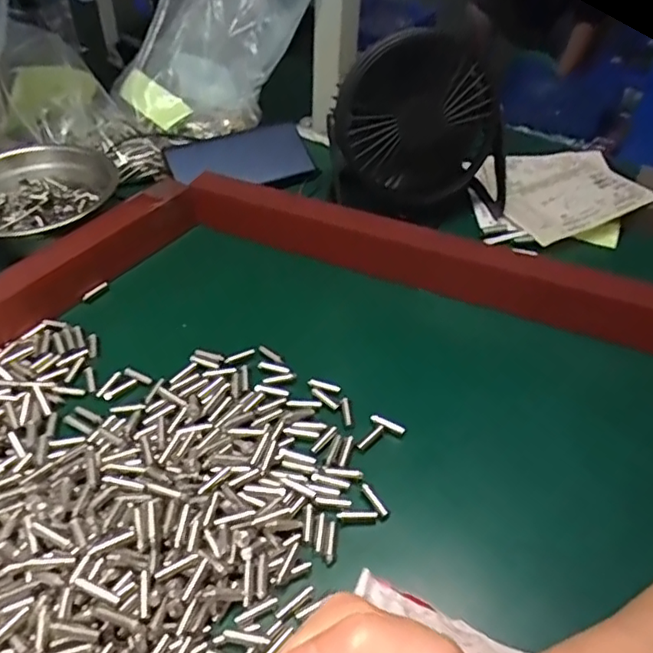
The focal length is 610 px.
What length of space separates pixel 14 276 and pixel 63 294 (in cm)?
3.5

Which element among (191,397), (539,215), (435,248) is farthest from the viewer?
(539,215)

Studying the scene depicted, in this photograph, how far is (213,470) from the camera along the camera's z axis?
1.083 feet

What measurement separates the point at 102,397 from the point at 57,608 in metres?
0.137

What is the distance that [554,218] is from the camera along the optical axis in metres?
0.500

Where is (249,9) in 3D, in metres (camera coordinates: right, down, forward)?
(-0.070, -0.290, 0.556)

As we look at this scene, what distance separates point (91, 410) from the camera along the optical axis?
36.8 cm

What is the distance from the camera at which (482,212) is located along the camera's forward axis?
1.718ft

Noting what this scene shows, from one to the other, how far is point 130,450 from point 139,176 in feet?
0.994

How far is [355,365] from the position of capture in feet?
1.764

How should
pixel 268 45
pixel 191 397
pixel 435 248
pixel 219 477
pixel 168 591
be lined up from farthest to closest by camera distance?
1. pixel 268 45
2. pixel 435 248
3. pixel 191 397
4. pixel 219 477
5. pixel 168 591

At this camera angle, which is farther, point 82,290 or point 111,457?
point 82,290

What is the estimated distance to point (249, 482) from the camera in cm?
32.6

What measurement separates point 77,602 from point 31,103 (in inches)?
16.55

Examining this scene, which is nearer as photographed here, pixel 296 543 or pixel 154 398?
pixel 296 543

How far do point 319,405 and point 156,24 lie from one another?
394mm

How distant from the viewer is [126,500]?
1.010 feet

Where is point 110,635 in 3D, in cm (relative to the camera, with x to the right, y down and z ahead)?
(-9.6, 13.7, 27.0)

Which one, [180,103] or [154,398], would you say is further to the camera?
[180,103]

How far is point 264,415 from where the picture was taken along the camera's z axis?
36.4cm

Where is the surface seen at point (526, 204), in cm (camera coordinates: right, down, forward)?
(16.9, -10.3, 51.4)

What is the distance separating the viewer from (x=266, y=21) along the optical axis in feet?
1.811

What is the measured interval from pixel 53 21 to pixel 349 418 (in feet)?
1.649
